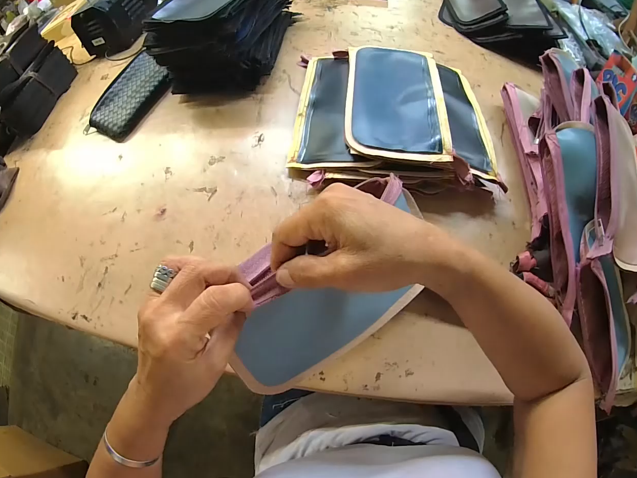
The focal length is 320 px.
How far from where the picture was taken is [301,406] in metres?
0.39

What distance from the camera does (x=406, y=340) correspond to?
307 millimetres

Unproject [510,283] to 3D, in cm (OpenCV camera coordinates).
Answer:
(12.9, 2.6, 17.9)

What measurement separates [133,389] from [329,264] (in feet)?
0.52

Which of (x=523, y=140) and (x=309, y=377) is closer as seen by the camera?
(x=309, y=377)

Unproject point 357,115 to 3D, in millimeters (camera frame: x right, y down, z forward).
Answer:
(51, -149, 358)

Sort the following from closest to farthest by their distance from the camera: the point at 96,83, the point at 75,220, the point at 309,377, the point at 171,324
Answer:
the point at 171,324
the point at 309,377
the point at 75,220
the point at 96,83

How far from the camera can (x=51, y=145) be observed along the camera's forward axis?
0.45m

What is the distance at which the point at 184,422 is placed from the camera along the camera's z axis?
0.90 metres

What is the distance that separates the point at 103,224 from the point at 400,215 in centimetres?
39.7

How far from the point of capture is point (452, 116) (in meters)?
0.37

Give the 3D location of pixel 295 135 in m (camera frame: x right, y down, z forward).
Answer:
(-0.026, -0.133, 0.388)

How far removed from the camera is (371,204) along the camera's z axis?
17.7cm

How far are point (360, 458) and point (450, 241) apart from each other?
0.20 meters

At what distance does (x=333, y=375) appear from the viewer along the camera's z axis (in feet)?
0.97

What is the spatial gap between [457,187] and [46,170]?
68.4 centimetres

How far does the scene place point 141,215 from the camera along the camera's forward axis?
1.215ft

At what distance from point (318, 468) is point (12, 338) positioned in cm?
178.4

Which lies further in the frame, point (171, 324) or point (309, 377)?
point (309, 377)

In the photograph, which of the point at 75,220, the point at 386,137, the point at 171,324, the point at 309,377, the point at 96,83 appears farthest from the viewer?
the point at 96,83

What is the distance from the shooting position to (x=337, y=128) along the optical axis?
37.4 cm

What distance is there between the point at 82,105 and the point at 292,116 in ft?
1.52
